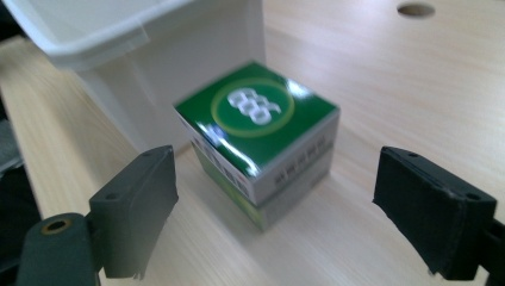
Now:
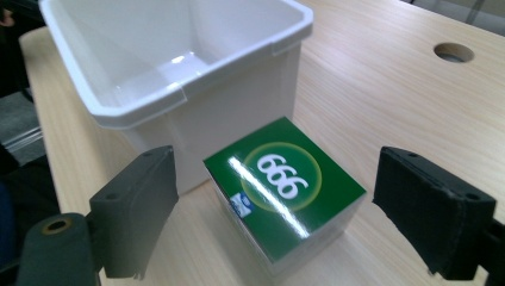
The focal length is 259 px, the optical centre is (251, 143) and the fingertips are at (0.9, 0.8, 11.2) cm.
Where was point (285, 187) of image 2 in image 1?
[258, 114]
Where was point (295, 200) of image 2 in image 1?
[270, 124]
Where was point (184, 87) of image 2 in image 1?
[142, 22]
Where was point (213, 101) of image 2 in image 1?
[178, 46]
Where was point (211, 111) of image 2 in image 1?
[177, 58]
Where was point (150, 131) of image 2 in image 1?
[113, 76]
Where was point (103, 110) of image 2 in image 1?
[55, 47]
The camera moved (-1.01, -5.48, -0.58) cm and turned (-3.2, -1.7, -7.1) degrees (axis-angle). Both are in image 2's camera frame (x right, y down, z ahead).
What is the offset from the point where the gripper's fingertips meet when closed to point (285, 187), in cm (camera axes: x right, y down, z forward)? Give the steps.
In image 1: (258, 114)
Lens distortion: small
Corrected for the turn = (258, 114) rotated by (3.2, 1.7, 7.1) degrees = (270, 101)
Parallax in y = 101 - 187 = -86 px
Pixels from centre = 101 - 143 = -42 px
Depth = (focal length * move down - pixels from centre * move ahead) / parallax = (259 * (-5.48) - (-42) * (-0.58)) / (-86) = (-1419.32 - 24.36) / (-86) = -1443.68 / (-86) = 16.8 cm
Right of the camera = (x - centre x) * depth / focal length = (285 - 251) * 16.8 / 259 = 2.2 cm
Down from the camera = (y - centre y) * depth / focal length = (187 - 143) * 16.8 / 259 = 2.9 cm
From the fingertips = (right, down, depth) - fingertips = (2.2, 2.9, 16.8) - (0.9, 0.8, 11.2) = (1.3, 2.1, 5.6) cm
Between the fingers? no
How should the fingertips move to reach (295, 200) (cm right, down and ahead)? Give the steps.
In image 1: (270, 124)
Lens distortion: small
Corrected for the turn = (270, 124) rotated by (3.2, 1.7, 7.1) degrees = (281, 112)
Parallax in y = 112 - 200 = -88 px
Pixels from centre = 112 - 143 = -31 px
Depth = (focal length * move down - pixels from centre * move ahead) / parallax = (259 * (-5.48) - (-31) * (-0.58)) / (-88) = (-1419.32 - 17.98) / (-88) = -1437.3 / (-88) = 16.3 cm
Right of the camera = (x - centre x) * depth / focal length = (295 - 251) * 16.3 / 259 = 2.8 cm
Down from the camera = (y - centre y) * depth / focal length = (200 - 143) * 16.3 / 259 = 3.6 cm
From the fingertips = (right, down, depth) - fingertips = (2.8, 3.6, 16.3) - (0.9, 0.8, 11.2) = (1.9, 2.8, 5.1) cm
Between the fingers? no
